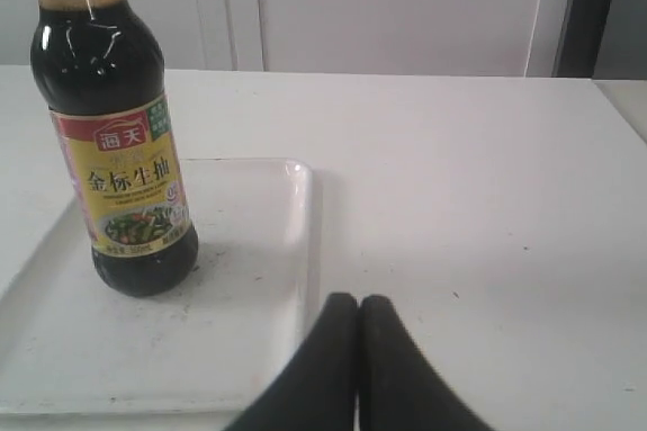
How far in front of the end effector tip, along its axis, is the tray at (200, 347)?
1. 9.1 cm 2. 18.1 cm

2

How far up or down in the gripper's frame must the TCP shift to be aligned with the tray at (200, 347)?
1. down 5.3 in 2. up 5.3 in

1

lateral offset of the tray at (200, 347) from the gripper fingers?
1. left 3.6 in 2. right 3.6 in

1

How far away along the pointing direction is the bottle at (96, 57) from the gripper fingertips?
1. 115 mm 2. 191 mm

2

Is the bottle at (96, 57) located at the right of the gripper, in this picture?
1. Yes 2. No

2

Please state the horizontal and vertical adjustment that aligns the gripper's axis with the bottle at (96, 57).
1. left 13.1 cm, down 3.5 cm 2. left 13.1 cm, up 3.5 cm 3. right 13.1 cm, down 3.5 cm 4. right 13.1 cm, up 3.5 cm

2

